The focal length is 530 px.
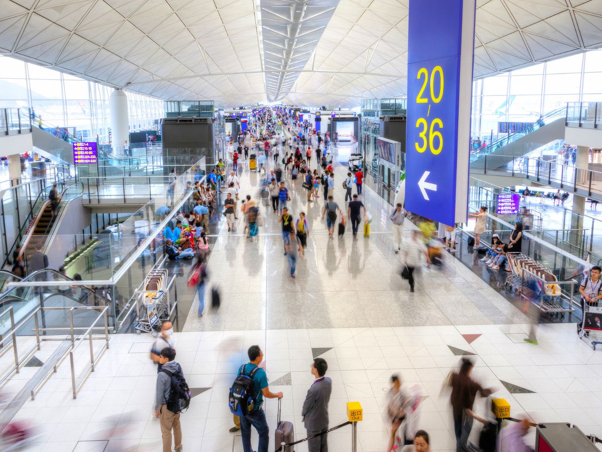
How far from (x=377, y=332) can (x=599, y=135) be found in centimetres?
1481

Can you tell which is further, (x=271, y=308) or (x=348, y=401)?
(x=271, y=308)

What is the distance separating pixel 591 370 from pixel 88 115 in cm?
3909

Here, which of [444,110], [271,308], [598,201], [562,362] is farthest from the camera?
[598,201]

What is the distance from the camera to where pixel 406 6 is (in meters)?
23.2

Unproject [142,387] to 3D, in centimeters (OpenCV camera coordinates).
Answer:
(-224, 229, 750)

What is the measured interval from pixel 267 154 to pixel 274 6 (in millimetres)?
24318

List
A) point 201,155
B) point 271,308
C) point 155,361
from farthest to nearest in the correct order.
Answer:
point 201,155, point 271,308, point 155,361

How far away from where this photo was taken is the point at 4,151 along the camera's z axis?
1967 cm

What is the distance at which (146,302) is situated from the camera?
9.75m

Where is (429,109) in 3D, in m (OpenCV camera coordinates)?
(1.05, -0.96, 4.44)

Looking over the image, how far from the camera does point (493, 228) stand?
53.3 ft

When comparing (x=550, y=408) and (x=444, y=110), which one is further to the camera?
(x=550, y=408)

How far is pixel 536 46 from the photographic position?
23040 mm

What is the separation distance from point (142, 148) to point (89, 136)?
341 inches

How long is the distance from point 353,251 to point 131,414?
9.98 meters

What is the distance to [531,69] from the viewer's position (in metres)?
34.2

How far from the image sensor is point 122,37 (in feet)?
78.9

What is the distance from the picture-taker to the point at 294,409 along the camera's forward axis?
6.96 metres

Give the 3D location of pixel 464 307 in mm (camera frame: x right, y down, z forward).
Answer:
(3348, 1667, 11081)

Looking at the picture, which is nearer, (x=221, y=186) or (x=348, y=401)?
(x=348, y=401)

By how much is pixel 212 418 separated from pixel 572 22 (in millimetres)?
18794

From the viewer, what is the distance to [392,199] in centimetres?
2478
